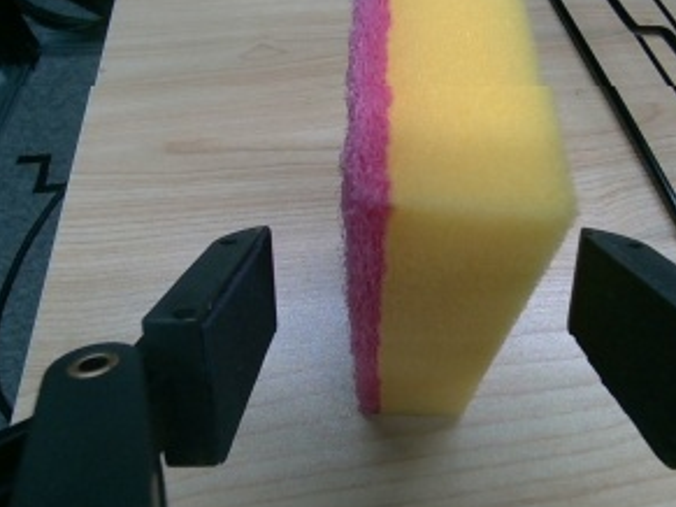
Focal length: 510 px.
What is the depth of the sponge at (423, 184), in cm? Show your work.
Physical size: about 3.0 cm
Endpoints: (342, 184), (570, 184)
Size in the image = 570 - 342 = 228 px
Depth = focal length * physical size / size in the image = 510 * 3.0 / 228 = 6.7 cm
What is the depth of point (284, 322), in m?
0.17
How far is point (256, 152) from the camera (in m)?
0.21
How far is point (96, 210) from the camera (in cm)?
19.1
